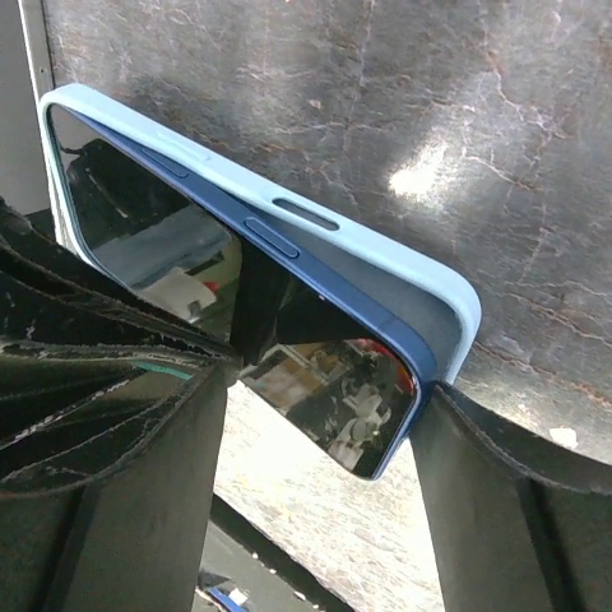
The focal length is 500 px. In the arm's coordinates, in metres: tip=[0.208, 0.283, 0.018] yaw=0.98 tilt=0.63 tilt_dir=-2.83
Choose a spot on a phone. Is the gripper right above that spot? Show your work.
Phone: pixel (333, 360)
Spot straight below the gripper: (317, 376)
Gap right in the image ≈ 0.006 m
Gap up in the image ≈ 0.009 m
Image right, in the arm's axes = (cos(yaw), sin(yaw)) = (cos(0.98), sin(0.98)) = (0.557, 0.830)
Image up, in the arm's axes = (-sin(yaw), cos(yaw)) = (-0.830, 0.557)
Move = gap right × image right + gap up × image up = 0.006 × (0.557, 0.830) + 0.009 × (-0.830, 0.557) = (-0.004, 0.010) m
Goal = tip + move = (0.208, 0.283) + (-0.004, 0.010) = (0.204, 0.293) m
Distance to move = √((-0.004)² + 0.010²) = 0.011 m
Lined up (within 0.02 m)? 0.011 < 0.02, so yes
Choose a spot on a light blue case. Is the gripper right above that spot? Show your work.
Light blue case: pixel (423, 292)
Spot straight below the gripper: (317, 376)
Gap right in the image ≈ 0.029 m
Gap up in the image ≈ 0.035 m
Image right, in the arm's axes = (cos(yaw), sin(yaw)) = (cos(0.98), sin(0.98)) = (0.557, 0.830)
Image up, in the arm's axes = (-sin(yaw), cos(yaw)) = (-0.830, 0.557)
Move = gap right × image right + gap up × image up = 0.029 × (0.557, 0.830) + 0.035 × (-0.830, 0.557) = (-0.013, 0.044) m
Goal = tip + move = (0.208, 0.283) + (-0.013, 0.044) = (0.195, 0.327) m
Distance to move = √((-0.013)² + 0.044²) = 0.046 m
Lined up (within 0.02 m)? 0.046 ≥ 0.02, so no
